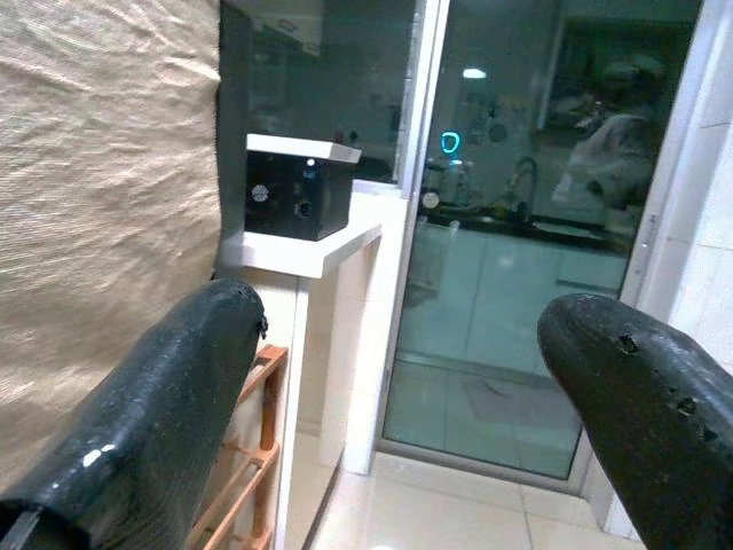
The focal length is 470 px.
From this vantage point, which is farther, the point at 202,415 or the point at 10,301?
the point at 10,301

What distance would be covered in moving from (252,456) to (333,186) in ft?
1.527

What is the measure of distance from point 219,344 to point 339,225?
2.743ft

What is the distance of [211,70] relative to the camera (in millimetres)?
455

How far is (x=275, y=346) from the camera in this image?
2.370 feet

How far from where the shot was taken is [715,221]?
0.970m

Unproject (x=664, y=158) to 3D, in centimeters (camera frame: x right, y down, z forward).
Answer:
(69.4, -25.9, 108.2)

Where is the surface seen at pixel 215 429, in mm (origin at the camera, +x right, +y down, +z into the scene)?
(-26, 27, 77)

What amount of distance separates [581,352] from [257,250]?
63.5cm

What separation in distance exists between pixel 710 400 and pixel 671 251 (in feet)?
3.883

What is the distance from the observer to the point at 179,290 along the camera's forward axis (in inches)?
17.43

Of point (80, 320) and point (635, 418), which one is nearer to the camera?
point (635, 418)

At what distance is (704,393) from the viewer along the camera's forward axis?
62 millimetres

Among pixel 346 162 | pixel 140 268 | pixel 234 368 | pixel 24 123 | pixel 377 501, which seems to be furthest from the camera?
pixel 377 501

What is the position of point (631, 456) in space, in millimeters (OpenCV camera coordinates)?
(41, 30, 73)

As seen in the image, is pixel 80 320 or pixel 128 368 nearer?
pixel 128 368

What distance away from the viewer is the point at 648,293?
3.598 feet

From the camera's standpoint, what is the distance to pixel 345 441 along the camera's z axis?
119.2cm

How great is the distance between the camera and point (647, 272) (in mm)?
1113

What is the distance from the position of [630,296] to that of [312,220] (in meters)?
0.849

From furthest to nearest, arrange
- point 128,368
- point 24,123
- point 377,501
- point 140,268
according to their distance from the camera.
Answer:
point 377,501 > point 140,268 > point 24,123 > point 128,368

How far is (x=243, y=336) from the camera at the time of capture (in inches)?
3.50

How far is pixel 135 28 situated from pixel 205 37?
0.099 m
